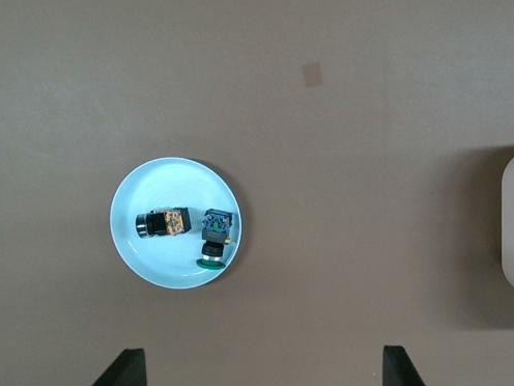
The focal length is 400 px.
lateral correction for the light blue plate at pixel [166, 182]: left
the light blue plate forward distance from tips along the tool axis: 402 millimetres
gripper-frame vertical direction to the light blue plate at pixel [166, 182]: up
